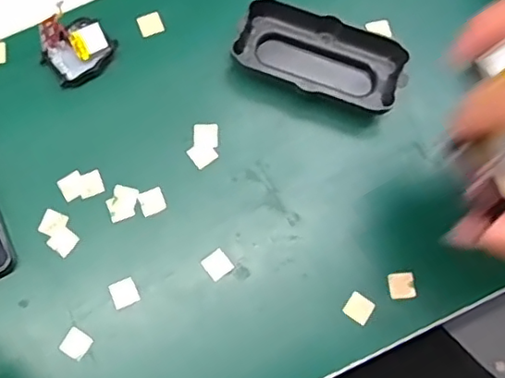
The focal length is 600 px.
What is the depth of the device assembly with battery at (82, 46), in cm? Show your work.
Endpoints: (49, 16), (98, 75)
Actual size ≈ 5.2 cm
Size in the image = √((98 − 49)² + (75 − 16)²) = 77 px
Distance from the camera = focal length × actual size ÷ size in the image = 600 × 5.2 ÷ 77 = 40.5 cm
